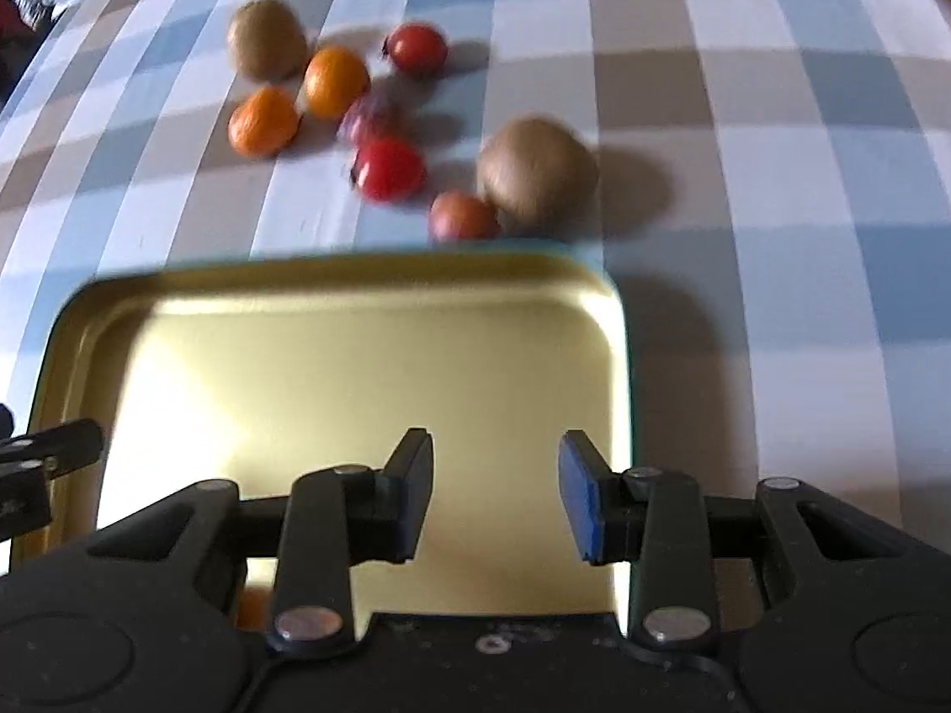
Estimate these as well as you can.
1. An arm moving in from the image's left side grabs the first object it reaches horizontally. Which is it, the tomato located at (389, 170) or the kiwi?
the tomato
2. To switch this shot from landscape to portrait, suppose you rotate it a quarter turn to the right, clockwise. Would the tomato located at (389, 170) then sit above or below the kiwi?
above
